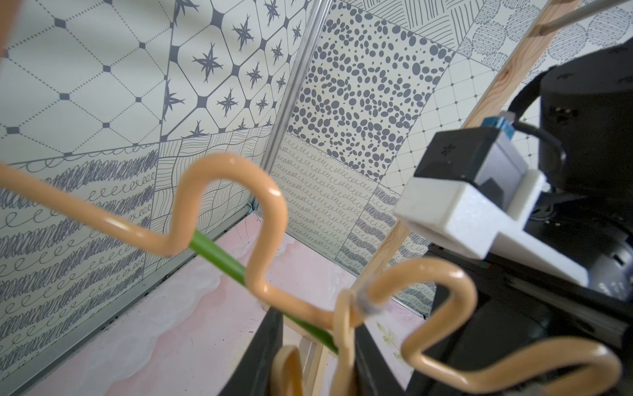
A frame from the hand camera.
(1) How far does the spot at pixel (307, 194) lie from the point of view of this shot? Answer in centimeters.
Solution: It's 74 centimeters away.
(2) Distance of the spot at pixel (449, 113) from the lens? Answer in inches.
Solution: The spot at pixel (449, 113) sits about 22 inches away.
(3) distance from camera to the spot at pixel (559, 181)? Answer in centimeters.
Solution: Its depth is about 14 centimeters.
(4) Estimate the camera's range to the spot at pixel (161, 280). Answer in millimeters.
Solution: I'd estimate 443 millimeters.
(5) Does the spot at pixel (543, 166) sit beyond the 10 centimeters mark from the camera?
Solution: yes
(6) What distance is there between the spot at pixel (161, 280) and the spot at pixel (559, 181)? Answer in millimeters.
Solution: They're about 572 millimeters apart.
